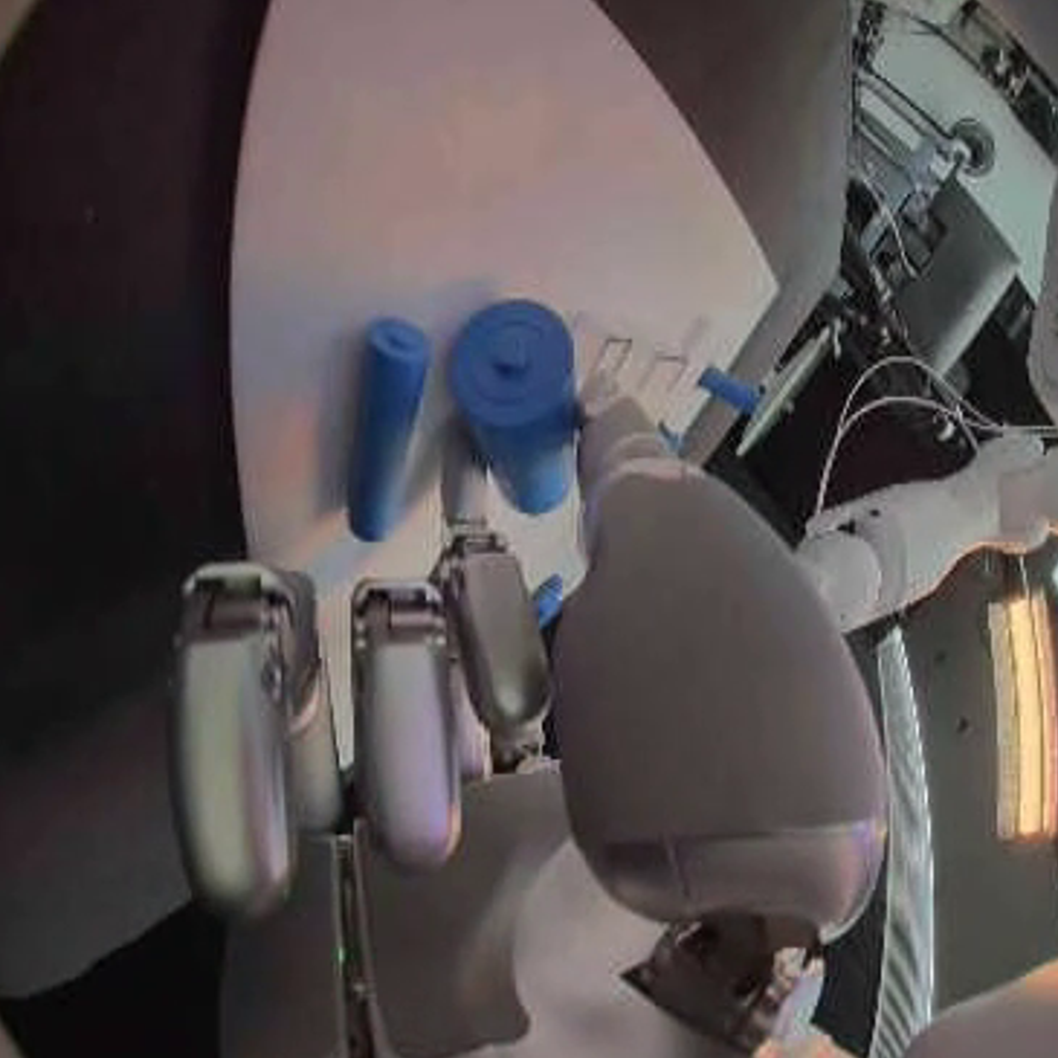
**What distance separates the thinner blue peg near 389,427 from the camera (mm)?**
83 mm.

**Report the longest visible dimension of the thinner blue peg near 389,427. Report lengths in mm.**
49 mm.

